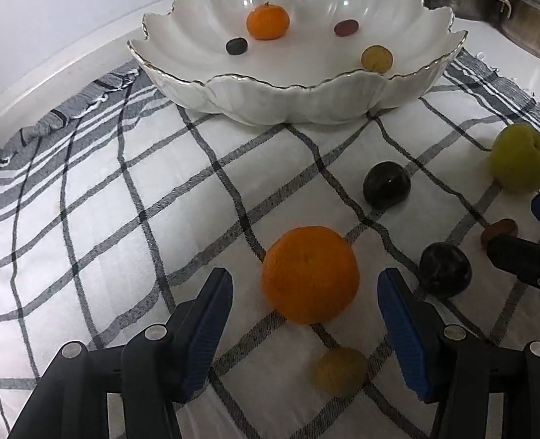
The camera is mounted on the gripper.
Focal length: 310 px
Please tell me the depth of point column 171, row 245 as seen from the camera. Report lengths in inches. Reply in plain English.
From where the picture was taken, point column 171, row 245 is about 6.9 in away.
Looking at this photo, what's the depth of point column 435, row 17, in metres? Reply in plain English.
Point column 435, row 17 has a depth from the camera of 0.207 m.
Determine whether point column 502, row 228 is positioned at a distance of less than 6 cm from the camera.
No.
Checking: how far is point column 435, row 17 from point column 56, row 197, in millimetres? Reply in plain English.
The segment joining point column 435, row 17 and point column 56, row 197 has a length of 371 mm.
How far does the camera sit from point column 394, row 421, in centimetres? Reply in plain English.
Measured from the camera, point column 394, row 421 is 11.0 cm away.
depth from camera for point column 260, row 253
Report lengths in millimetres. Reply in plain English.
The estimated depth of point column 260, row 253 from the camera is 166 mm.
